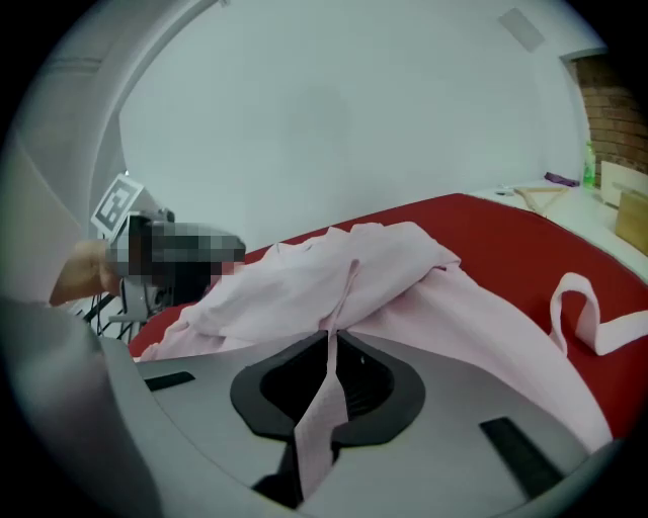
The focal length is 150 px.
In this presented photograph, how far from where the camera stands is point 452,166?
38.8cm

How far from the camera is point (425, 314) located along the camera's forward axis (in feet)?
0.387

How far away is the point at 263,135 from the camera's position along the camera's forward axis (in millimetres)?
401

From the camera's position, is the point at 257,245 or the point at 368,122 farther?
the point at 257,245

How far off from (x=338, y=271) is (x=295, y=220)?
375mm

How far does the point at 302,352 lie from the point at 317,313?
8.2 cm

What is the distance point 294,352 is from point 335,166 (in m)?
0.498

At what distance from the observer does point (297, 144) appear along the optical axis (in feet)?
1.356

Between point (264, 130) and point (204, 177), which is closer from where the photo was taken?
point (264, 130)

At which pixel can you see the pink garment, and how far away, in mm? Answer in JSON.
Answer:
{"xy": [405, 272], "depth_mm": 159}

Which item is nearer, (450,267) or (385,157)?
(450,267)

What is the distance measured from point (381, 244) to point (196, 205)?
2.485 feet

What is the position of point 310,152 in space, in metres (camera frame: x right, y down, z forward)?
(-0.066, -0.331, 0.423)

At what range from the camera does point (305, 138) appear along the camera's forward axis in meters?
0.403

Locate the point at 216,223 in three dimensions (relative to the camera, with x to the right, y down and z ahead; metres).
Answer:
(-0.494, -0.147, 0.557)

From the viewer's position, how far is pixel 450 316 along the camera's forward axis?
102 millimetres

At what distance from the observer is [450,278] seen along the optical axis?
0.413ft

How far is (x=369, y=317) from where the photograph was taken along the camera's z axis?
0.142 meters
